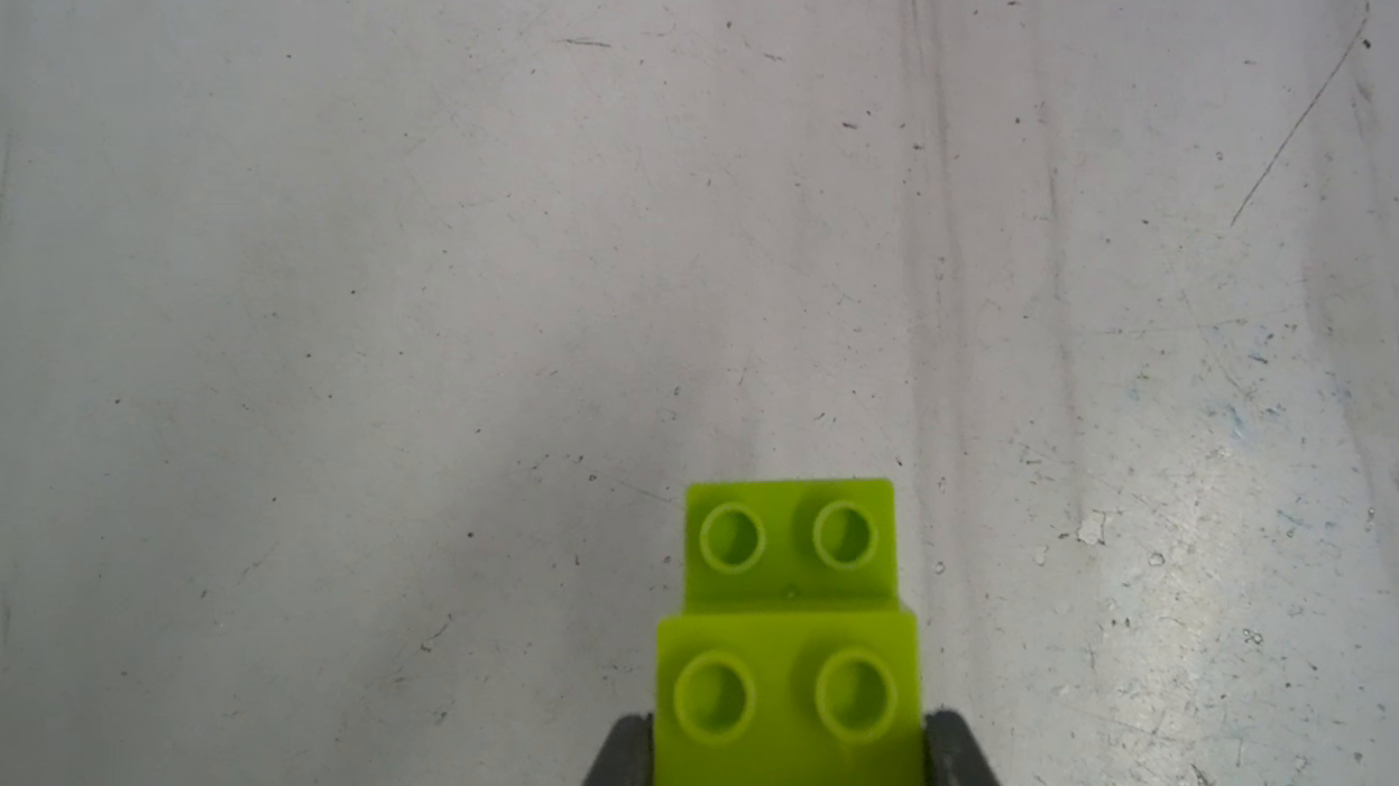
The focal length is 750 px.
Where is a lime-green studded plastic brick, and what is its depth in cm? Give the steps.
Position in the image: (788, 745)
Endpoints: (654, 734), (921, 734)
Span in pixels = 921 - 654 = 267 px
True span ≈ 2.8 cm
Depth = focal length · true span / span in pixels = 750 · 2.8 / 267 = 7.9 cm
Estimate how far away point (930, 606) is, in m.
0.182
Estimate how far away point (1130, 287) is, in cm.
19.9
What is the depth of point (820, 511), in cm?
9.3
